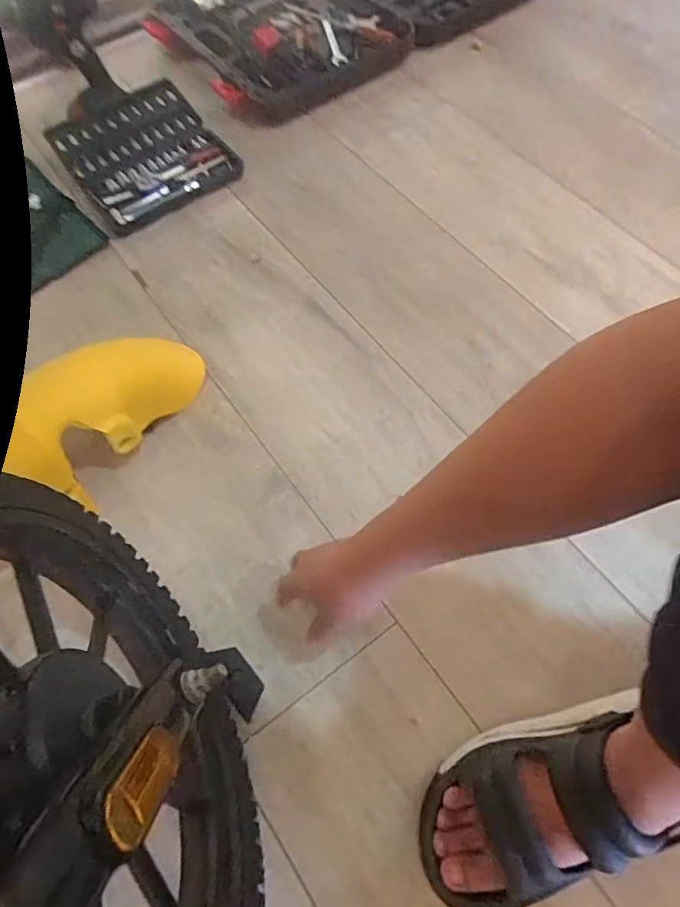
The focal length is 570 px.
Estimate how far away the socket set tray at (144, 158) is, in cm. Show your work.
Endpoints: (78, 188), (205, 124)
Actual size ≈ 21.7 cm
Apparent size = √((205 - 78)² + (188 - 124)²) = 142 px
Depth = focal length · actual size / apparent size = 570 · 21.7 / 142 = 87.1 cm
